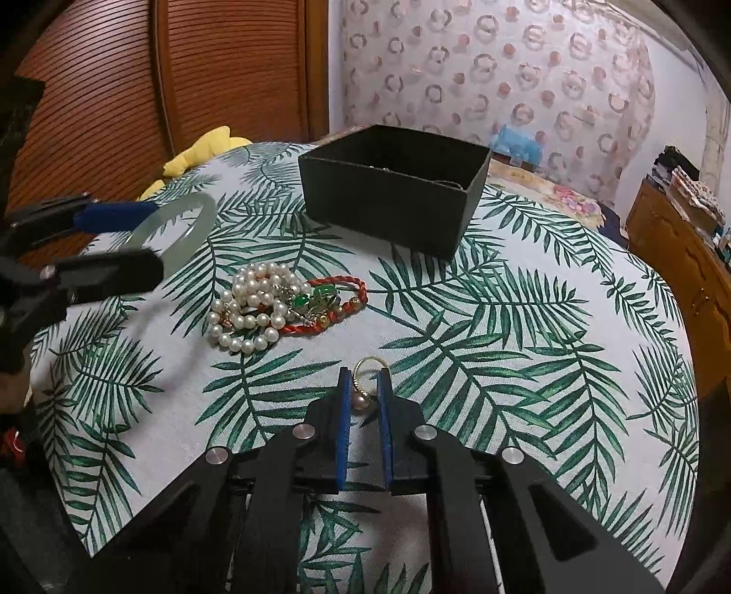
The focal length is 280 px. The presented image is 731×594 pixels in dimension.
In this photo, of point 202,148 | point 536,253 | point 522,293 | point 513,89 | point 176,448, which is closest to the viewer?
point 176,448

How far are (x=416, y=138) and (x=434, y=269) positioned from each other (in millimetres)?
158

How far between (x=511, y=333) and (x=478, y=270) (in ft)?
0.182

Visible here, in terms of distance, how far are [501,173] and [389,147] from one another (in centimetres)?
106.9

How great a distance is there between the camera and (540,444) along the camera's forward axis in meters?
0.108

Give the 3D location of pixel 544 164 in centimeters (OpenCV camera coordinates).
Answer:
(125.0, -99.7, 146.3)

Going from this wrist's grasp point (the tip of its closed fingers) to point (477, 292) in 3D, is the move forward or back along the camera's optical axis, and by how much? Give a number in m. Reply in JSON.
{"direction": "forward", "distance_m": 0.045}

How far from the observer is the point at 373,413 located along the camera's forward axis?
0.409 ft

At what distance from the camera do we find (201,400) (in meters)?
0.126

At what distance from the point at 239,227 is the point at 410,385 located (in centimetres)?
19.6

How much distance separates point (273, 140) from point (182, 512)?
134.9 centimetres

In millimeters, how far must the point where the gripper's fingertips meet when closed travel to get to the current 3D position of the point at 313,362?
31

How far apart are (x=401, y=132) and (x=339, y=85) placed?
2.242 m

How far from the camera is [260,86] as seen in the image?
0.834 metres

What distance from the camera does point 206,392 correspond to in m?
0.129

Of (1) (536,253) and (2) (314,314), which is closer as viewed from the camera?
(2) (314,314)

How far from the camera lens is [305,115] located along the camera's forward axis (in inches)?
45.05

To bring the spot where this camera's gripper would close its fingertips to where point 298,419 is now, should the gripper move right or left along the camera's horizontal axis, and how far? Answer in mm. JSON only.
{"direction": "left", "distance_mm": 32}

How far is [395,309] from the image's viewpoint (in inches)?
6.50

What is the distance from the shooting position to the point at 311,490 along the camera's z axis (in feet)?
0.215

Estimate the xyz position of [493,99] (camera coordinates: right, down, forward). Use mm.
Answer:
(875, -1410, 1362)

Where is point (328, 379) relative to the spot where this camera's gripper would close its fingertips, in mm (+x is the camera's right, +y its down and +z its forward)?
(-19, -1, 7)

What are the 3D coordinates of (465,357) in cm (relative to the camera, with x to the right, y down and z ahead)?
(5.5, 2.6, 14.3)

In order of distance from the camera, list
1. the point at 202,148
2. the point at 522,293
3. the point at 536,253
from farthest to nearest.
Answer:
the point at 202,148 > the point at 536,253 > the point at 522,293

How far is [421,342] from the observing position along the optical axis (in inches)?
5.89

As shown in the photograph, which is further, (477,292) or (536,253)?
(536,253)

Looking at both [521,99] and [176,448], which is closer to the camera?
[176,448]
